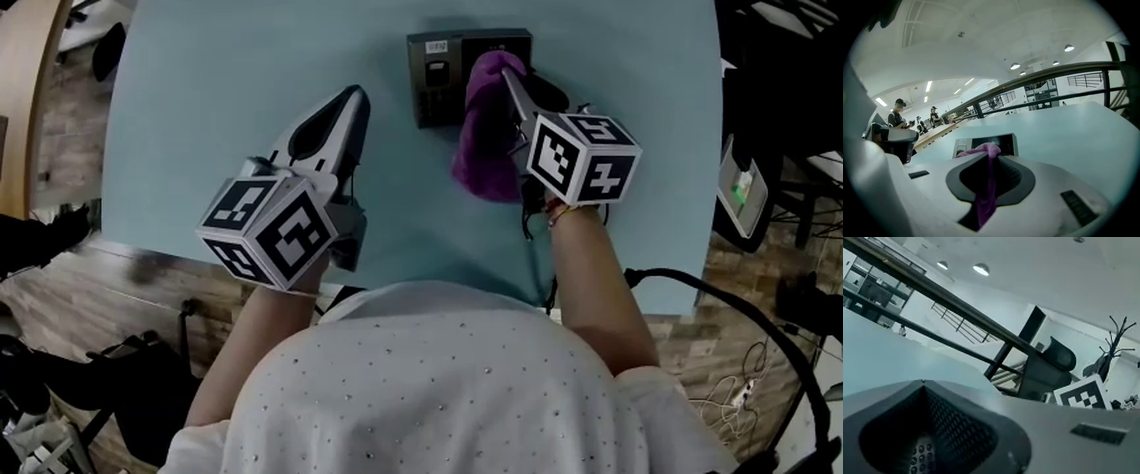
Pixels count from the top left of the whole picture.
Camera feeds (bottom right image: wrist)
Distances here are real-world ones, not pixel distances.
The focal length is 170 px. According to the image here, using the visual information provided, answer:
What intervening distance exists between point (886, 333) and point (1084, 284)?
4766 mm

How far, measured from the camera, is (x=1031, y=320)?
5.70 meters

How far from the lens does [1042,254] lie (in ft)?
13.01

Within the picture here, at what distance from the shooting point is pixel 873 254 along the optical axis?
453 mm

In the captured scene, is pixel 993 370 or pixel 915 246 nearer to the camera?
pixel 993 370

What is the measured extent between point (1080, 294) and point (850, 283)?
8.25 m

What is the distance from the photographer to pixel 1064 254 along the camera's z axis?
372.4 cm

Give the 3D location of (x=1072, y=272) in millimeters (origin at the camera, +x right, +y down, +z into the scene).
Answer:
(2161, -1891, 4035)

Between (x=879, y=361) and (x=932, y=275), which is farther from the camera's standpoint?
(x=932, y=275)

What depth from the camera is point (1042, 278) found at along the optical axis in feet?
14.98

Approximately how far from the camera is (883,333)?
1.761ft

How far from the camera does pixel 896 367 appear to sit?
432 mm

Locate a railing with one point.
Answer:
[848,240]

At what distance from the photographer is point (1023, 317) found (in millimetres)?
5390

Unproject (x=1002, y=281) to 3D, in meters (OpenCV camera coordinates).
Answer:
(0.484, -2.418, 5.457)

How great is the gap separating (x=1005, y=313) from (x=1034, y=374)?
176.62 inches

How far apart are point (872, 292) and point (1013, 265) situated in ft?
19.70

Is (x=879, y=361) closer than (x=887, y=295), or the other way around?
(x=879, y=361)
